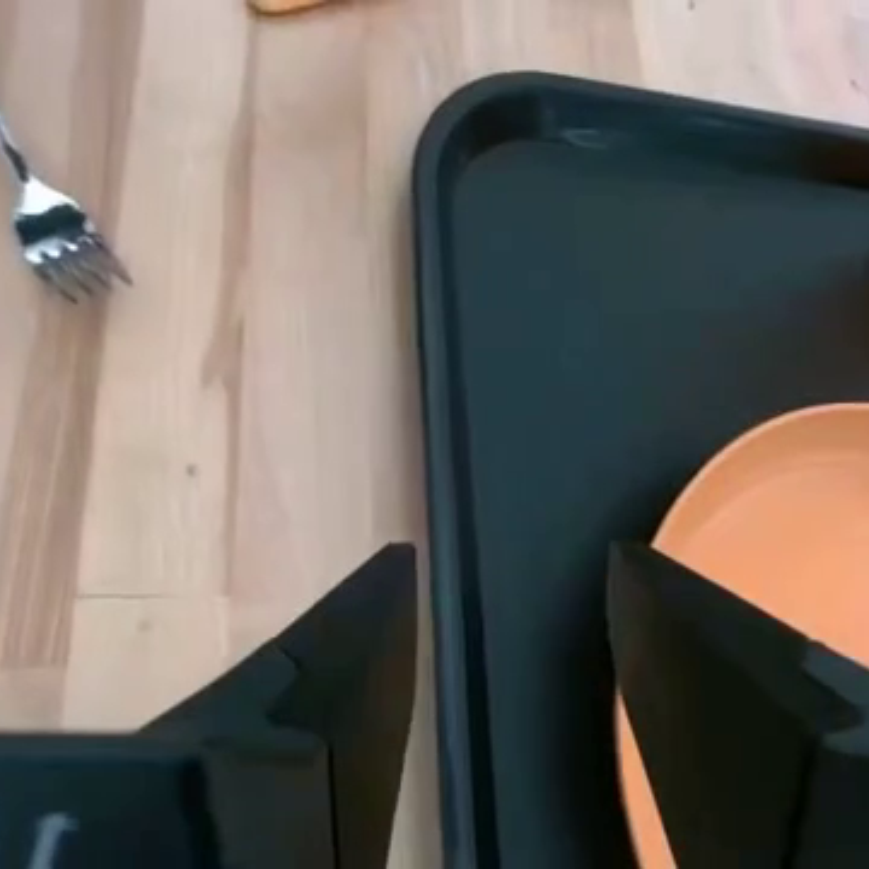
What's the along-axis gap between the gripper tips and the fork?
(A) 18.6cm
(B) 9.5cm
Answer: A
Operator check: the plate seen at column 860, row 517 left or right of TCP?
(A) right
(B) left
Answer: A
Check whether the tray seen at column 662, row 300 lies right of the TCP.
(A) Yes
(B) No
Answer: A
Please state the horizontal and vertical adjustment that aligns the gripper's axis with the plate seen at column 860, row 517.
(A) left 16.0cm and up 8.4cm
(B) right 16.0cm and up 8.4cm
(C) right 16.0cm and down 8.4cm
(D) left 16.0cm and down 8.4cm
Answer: C
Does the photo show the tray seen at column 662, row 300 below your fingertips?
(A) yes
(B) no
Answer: B
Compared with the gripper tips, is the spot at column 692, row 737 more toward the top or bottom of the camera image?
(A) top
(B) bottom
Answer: B
